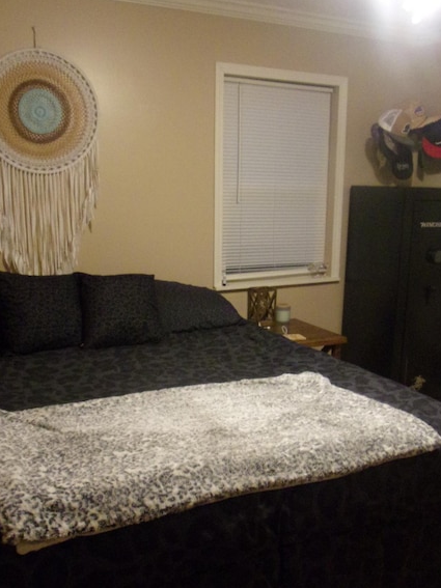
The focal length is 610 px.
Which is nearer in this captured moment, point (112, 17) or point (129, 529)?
point (129, 529)

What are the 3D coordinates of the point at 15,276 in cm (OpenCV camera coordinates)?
(-94, -8, 281)

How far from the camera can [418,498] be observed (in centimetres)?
178

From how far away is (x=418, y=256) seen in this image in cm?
364

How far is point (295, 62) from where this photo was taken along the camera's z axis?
3.65 metres

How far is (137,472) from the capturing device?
149cm

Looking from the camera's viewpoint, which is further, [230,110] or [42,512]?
[230,110]

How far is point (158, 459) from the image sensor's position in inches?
61.4

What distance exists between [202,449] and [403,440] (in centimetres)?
59

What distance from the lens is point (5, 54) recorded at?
9.84ft

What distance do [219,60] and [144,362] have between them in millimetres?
1836

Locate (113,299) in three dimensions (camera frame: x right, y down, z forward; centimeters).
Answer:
(-50, 3, 285)

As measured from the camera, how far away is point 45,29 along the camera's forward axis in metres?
3.06

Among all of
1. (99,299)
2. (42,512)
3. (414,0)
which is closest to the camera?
(42,512)

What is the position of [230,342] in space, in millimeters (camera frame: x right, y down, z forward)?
(50, 234, 2906)

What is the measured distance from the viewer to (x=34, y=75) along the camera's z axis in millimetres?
3064

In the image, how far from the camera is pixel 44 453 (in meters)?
1.60

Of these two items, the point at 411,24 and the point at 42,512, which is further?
the point at 411,24

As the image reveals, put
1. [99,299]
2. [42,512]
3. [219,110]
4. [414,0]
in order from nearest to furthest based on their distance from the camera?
[42,512], [414,0], [99,299], [219,110]

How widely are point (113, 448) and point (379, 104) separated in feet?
10.2

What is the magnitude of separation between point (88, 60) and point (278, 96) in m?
1.14

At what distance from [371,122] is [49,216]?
83.6 inches

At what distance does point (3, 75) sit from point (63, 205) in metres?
0.67
